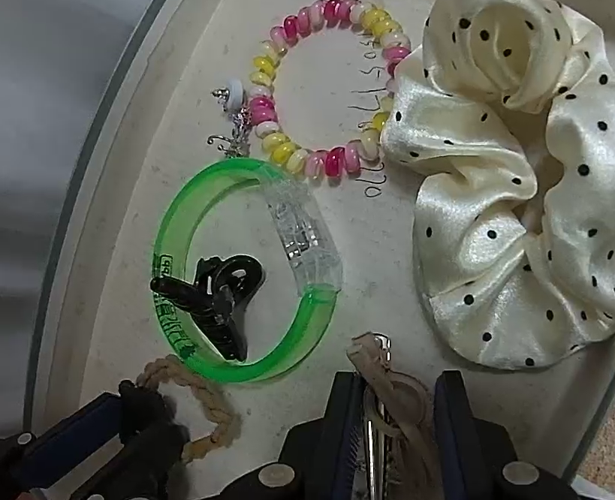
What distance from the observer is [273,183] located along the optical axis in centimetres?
15.1

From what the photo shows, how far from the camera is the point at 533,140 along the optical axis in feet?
0.341

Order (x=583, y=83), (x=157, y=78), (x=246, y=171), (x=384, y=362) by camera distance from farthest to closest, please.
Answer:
(x=157, y=78) → (x=246, y=171) → (x=384, y=362) → (x=583, y=83)

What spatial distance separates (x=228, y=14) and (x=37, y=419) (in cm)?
22.3

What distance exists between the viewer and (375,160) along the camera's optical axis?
14.6cm

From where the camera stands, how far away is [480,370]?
0.122 metres

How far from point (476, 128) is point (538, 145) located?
1.7cm

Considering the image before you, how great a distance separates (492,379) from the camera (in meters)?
0.120

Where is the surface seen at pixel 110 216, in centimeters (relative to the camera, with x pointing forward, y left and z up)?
(20.9, 9.6, 1.7)

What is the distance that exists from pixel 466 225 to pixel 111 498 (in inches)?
5.61

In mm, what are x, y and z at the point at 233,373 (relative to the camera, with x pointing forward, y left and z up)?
(151, 26, -41)

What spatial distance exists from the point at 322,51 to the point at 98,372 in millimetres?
184

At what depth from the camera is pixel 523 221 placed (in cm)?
10.4

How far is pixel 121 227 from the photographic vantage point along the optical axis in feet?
0.705

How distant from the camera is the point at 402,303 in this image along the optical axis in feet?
0.447

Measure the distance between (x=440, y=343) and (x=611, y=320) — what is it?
0.050 meters

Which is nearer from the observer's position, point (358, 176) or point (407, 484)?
point (407, 484)

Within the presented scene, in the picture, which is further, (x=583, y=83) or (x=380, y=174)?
(x=380, y=174)

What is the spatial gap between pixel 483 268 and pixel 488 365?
0.099 feet

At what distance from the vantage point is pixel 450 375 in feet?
0.367

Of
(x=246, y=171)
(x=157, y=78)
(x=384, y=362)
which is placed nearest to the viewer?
(x=384, y=362)

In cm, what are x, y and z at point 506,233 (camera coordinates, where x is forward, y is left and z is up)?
(10.3, -4.7, 0.4)
